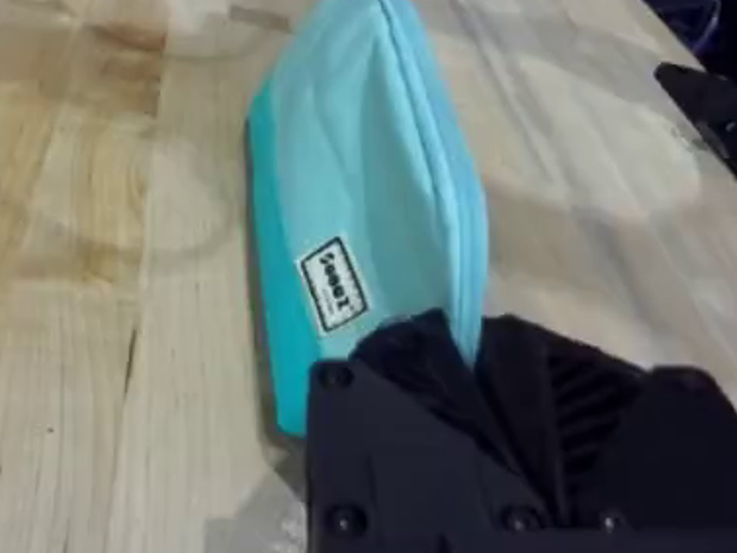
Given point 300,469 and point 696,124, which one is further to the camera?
point 696,124

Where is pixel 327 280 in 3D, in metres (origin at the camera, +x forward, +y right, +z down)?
(0.229, -0.013, 0.001)

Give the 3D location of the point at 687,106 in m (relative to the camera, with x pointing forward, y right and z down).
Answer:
(0.559, 0.235, -0.127)

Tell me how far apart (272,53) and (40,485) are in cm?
30.2

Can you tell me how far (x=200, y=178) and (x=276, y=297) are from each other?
0.105 meters

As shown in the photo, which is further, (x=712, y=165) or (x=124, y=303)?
(x=712, y=165)

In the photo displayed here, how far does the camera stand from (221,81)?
0.389 meters

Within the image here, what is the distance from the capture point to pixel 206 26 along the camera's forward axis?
1.399ft

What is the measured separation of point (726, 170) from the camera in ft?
1.664

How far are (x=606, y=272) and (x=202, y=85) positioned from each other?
23.3 centimetres

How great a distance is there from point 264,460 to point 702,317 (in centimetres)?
24.8

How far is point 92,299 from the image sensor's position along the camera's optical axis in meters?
0.255

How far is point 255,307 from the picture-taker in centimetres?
27.9

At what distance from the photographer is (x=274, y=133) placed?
11.80 inches

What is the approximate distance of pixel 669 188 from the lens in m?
0.463

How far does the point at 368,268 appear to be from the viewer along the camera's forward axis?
0.222m

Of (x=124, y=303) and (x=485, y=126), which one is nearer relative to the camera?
(x=124, y=303)

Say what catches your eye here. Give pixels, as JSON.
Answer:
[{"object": "bag", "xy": [360, 176]}]
